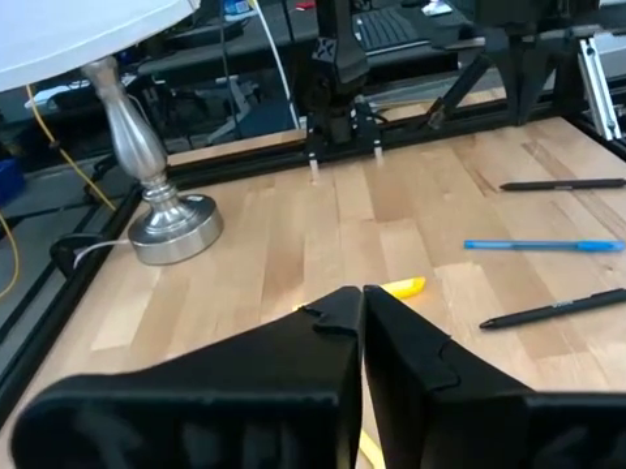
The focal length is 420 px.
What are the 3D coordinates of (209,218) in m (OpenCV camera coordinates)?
(-0.141, -0.022, 0.581)

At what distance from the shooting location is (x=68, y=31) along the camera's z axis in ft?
1.21

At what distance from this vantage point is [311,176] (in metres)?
0.68

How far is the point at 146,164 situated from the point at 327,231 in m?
0.24

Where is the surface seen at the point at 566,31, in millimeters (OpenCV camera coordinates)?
(221, -177, 363)

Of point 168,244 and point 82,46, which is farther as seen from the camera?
point 168,244

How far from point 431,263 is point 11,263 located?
2.81m

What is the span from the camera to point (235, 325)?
0.44 meters

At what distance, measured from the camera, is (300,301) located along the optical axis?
45.0 cm

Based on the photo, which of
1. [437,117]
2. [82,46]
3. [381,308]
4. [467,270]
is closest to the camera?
[381,308]

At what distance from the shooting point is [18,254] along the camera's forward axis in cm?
257.5

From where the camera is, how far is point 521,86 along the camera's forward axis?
405 mm

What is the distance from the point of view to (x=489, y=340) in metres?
0.36

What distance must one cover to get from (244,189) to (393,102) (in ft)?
1.25

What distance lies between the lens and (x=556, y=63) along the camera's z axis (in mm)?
381

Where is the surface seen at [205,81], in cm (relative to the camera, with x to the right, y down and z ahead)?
(-25.9, -36.9, 102.5)

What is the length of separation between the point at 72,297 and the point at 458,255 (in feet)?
1.53

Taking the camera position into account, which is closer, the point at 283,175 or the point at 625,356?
the point at 625,356

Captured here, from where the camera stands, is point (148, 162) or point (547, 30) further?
point (148, 162)

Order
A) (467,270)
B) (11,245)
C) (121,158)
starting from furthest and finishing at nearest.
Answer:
(11,245) → (121,158) → (467,270)

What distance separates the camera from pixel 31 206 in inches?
121.65

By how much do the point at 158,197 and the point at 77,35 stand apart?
0.23m

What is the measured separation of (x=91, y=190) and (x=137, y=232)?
2.81m
